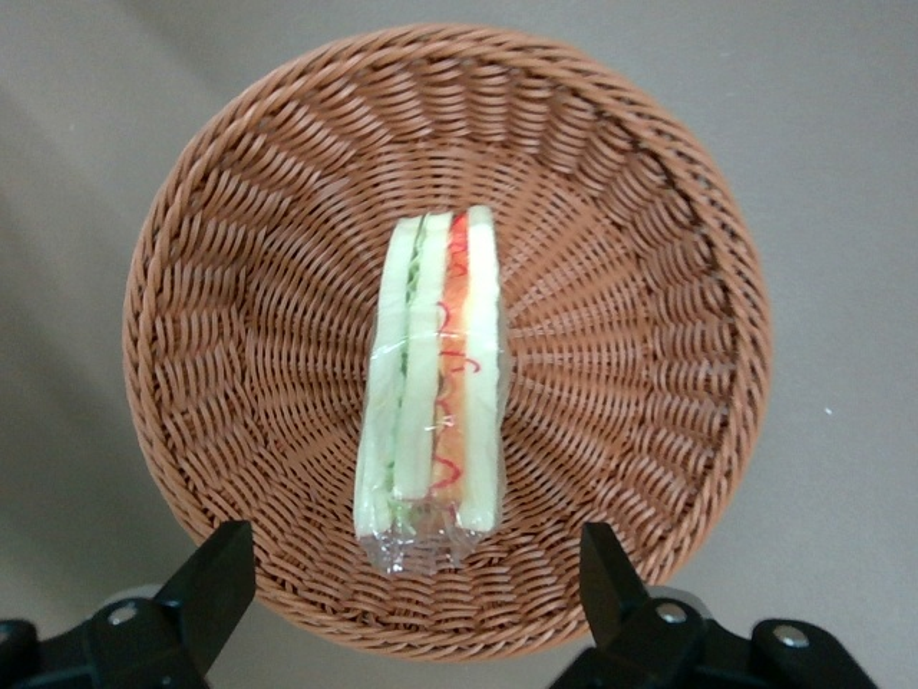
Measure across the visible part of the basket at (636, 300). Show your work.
Physical size ≈ 29.0 cm
Edge pixels: (124, 342), (769, 342)
Size in the image = 769 - 124 = 645 px
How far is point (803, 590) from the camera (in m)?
0.320
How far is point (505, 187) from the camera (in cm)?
27.5
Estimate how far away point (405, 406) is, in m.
0.203
